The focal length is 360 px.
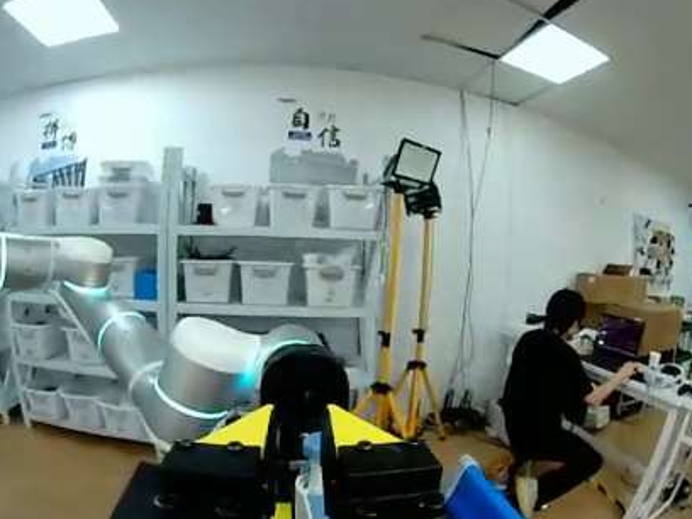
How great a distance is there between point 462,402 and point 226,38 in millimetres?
3176

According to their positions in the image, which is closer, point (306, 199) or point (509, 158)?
point (306, 199)

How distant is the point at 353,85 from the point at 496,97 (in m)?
1.25

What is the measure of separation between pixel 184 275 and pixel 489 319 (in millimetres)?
2247

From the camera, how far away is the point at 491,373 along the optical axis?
8.861 feet

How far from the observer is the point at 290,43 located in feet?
6.73

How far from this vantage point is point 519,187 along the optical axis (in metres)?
2.73

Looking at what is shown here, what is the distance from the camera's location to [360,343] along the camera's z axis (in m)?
2.35

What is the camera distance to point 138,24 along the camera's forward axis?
157.0 centimetres

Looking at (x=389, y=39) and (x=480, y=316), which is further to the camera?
(x=480, y=316)

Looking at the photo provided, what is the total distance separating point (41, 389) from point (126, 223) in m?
1.26

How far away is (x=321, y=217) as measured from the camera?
6.582 feet

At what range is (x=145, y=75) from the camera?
6.969ft

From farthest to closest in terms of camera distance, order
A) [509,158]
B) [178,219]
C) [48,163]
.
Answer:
[509,158] → [48,163] → [178,219]

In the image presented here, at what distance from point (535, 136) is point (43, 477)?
14.288 ft

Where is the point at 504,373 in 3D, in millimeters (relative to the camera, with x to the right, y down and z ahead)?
(1376, 942, 2735)

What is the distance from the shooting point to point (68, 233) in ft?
5.24

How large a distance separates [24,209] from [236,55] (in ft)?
5.78

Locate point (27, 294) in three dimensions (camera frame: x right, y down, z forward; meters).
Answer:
(-1.918, 0.182, 1.533)

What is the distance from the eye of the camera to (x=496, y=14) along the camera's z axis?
1.55 m

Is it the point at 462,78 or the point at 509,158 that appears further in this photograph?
the point at 509,158

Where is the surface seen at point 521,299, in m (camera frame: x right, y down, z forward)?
(1.489, 0.311, 2.754)

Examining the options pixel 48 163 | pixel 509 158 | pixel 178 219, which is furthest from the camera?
pixel 509 158
